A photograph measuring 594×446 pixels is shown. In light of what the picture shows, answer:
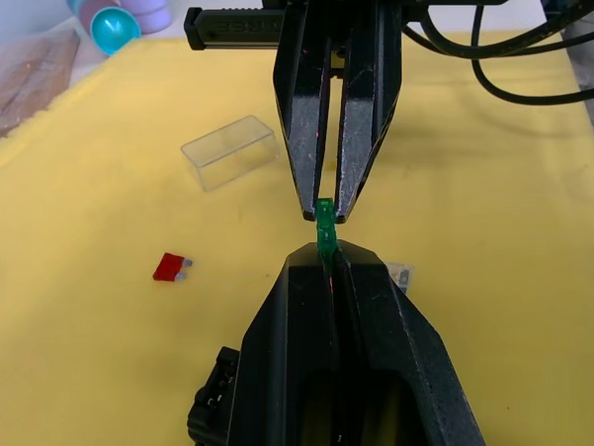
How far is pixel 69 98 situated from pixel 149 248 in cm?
29.6

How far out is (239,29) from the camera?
0.469ft

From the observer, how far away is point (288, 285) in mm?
72

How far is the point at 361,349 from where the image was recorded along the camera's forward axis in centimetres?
6.1

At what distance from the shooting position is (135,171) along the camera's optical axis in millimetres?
308

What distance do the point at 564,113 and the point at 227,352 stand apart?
0.291 meters

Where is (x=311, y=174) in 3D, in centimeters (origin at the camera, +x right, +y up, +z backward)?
(0.4, 1.2, -9.4)

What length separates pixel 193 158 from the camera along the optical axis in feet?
0.948

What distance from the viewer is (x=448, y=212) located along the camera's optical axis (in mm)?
231

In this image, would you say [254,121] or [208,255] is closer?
[208,255]

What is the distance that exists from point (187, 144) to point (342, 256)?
0.824ft

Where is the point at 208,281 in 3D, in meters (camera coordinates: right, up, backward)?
(-0.051, -0.033, -0.219)

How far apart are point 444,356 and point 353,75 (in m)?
0.070

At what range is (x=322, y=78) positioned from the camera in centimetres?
10.5

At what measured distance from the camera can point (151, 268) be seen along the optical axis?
0.762 feet

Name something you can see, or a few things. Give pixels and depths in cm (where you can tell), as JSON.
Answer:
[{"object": "red fuse", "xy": [172, 269], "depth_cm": 22.8}, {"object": "green fuse", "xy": [326, 227], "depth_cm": 9.0}, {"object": "clear cover", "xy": [228, 151]}]

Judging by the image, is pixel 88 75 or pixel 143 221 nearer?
pixel 143 221
